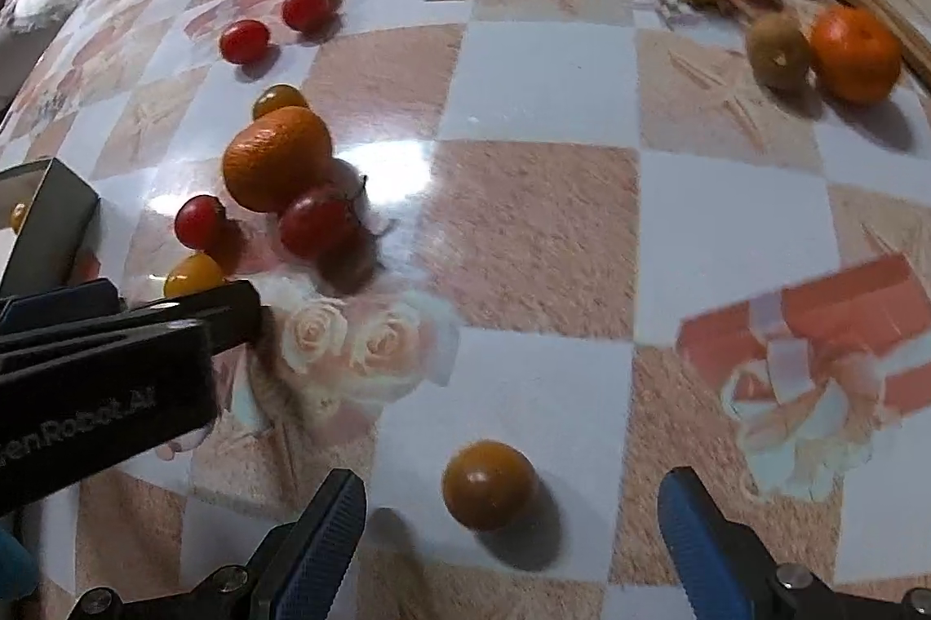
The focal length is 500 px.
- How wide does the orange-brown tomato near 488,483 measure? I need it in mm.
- About 22 mm
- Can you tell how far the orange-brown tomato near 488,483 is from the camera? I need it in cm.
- About 10.9 cm
